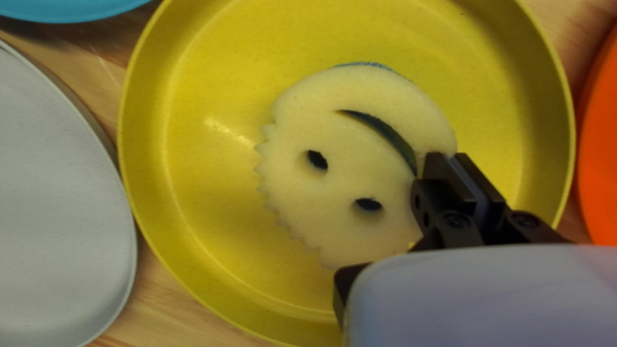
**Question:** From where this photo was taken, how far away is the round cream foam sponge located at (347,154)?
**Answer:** 16.2 cm.

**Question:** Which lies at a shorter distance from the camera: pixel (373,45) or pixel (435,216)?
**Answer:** That's pixel (435,216).

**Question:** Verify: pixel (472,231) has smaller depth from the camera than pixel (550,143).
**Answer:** Yes

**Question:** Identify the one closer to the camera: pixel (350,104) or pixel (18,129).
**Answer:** Going with pixel (350,104).

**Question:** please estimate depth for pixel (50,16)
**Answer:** Looks like 17.4 cm.

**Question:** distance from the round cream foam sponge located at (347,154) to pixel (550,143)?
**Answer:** roughly 11.7 cm

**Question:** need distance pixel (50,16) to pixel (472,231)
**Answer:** Close to 21.9 cm.

